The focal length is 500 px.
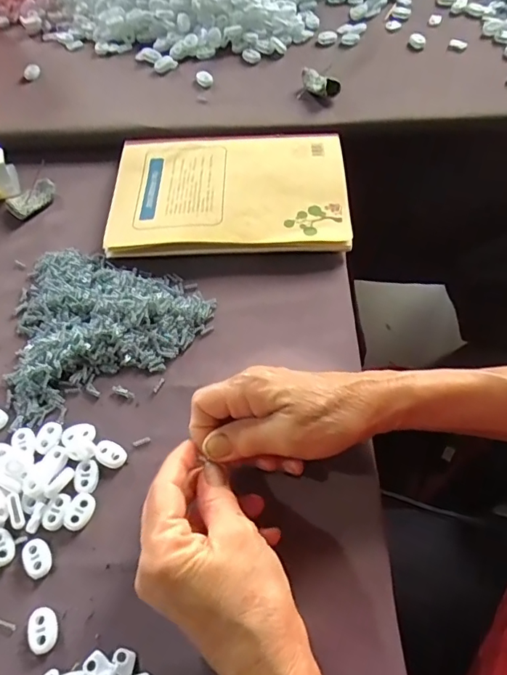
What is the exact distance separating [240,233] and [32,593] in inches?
11.49

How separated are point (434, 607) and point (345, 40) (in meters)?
0.578

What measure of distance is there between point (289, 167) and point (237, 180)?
0.163ft

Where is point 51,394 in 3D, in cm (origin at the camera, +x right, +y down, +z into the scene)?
(-14.6, 4.1, 36.1)

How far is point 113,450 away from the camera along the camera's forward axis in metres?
0.336

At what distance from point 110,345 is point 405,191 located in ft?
1.323

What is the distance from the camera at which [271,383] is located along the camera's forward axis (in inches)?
11.11

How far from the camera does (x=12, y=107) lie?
558mm

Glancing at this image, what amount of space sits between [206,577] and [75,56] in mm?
593

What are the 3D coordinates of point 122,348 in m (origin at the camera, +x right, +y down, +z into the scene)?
(-0.097, 0.008, 0.372)

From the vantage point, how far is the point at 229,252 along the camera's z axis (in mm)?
421

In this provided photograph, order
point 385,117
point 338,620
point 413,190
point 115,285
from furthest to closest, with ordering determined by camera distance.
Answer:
1. point 413,190
2. point 385,117
3. point 115,285
4. point 338,620

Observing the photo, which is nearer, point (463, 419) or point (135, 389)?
point (463, 419)

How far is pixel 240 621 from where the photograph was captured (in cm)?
22.2

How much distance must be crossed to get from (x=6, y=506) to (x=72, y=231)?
25.1cm

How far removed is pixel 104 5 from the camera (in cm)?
61.0

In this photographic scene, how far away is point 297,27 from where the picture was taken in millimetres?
578

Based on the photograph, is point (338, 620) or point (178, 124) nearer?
point (338, 620)

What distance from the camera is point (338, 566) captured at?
0.289m

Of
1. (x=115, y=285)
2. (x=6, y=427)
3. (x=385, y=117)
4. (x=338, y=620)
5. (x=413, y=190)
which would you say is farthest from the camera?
(x=413, y=190)

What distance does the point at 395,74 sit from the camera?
532mm

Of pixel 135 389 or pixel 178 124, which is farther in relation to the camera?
pixel 178 124

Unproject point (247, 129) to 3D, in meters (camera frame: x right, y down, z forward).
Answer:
(-0.006, -0.203, 0.488)
